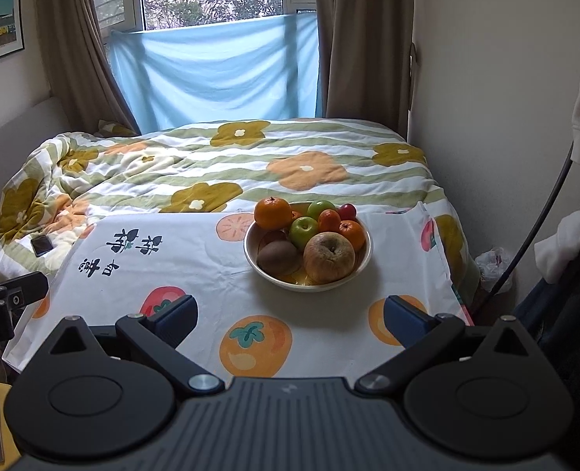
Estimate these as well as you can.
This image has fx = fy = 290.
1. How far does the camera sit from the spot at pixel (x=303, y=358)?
Around 0.336 meters.
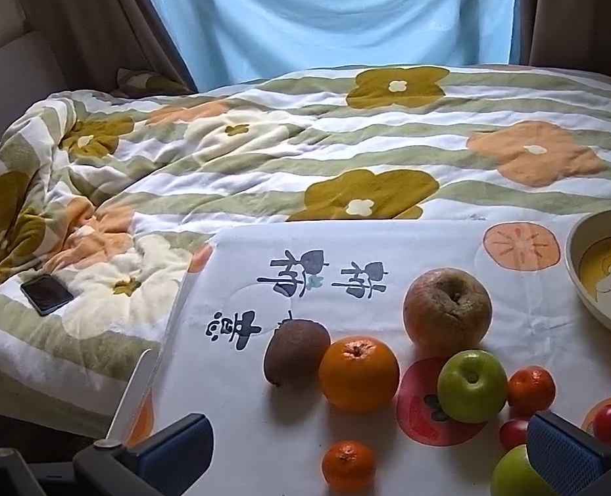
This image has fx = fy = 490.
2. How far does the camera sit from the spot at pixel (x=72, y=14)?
Around 1.518 meters.
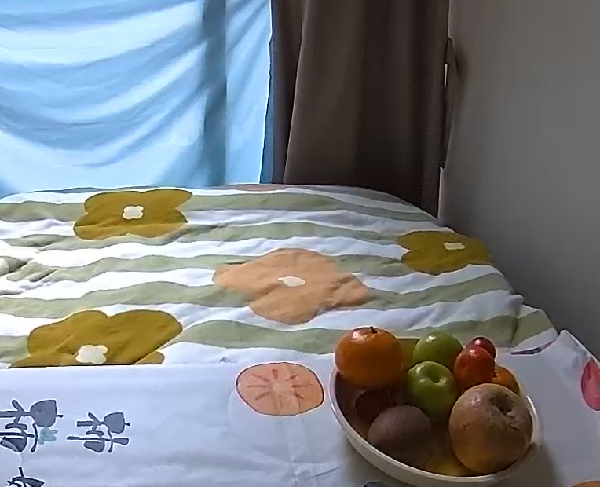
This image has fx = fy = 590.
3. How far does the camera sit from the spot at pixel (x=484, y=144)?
Around 1.540 meters.
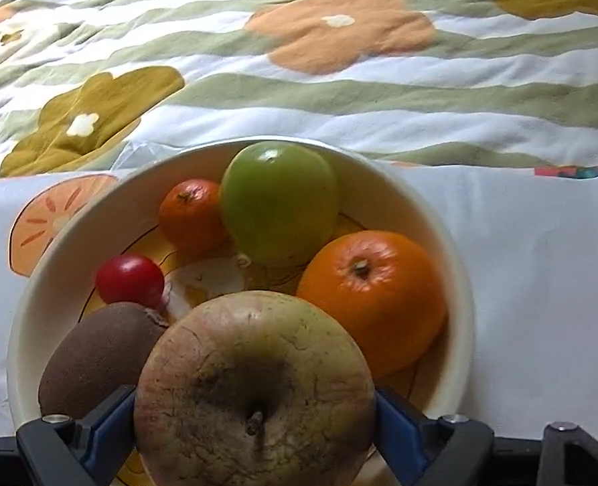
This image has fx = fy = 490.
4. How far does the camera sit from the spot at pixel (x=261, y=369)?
Around 0.115 meters.
